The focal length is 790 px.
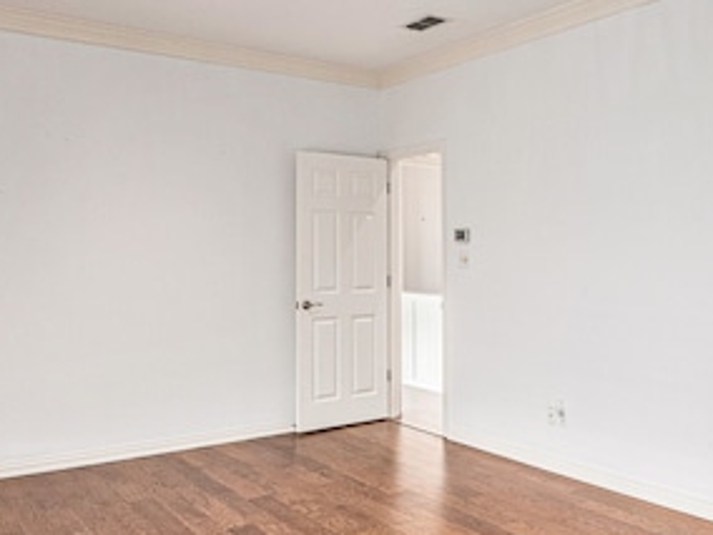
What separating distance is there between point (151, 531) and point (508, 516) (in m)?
1.71

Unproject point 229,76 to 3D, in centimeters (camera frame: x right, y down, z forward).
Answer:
(-85, -135, 578)

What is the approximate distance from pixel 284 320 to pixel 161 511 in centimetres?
193

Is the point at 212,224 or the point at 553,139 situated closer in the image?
the point at 553,139

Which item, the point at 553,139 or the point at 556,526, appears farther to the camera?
the point at 553,139

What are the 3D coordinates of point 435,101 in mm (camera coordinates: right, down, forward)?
(596, -1216, 5739)

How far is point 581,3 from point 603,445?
2.53 m

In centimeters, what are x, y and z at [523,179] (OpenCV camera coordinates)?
(107, -56, 490)

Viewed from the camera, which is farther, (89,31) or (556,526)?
(89,31)

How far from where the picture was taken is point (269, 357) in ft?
19.6

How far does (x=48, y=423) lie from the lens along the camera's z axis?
5.26 m

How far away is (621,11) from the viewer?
4.13 m

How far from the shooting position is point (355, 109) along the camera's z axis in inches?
248

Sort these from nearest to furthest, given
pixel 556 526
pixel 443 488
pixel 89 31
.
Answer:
pixel 556 526, pixel 443 488, pixel 89 31

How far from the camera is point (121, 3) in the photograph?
486cm

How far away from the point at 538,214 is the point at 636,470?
162cm

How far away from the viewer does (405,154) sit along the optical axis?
241 inches

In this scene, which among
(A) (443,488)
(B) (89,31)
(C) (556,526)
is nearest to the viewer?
(C) (556,526)

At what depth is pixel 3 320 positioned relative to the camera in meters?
5.14

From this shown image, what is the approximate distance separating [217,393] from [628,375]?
2.91 meters

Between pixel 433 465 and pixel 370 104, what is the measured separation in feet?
9.62

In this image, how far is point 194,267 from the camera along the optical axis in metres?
5.69

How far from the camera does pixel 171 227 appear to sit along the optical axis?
5.59 m
